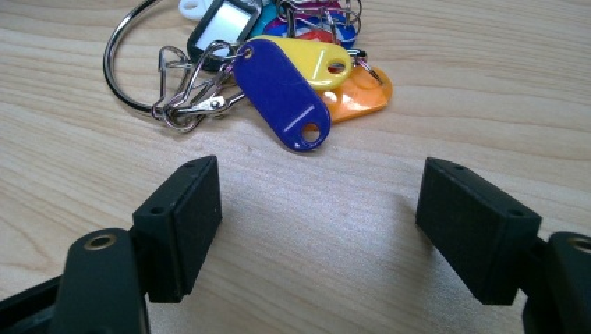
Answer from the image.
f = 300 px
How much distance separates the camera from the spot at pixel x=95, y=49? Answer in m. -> 0.145 meters.
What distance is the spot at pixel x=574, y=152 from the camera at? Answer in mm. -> 119 millimeters.
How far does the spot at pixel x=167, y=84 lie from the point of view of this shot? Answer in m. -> 0.135 meters.
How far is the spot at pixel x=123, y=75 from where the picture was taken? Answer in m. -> 0.137 meters.
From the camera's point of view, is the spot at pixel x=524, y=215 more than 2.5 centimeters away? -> Yep.
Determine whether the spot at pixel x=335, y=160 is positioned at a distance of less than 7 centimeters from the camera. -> Nope.
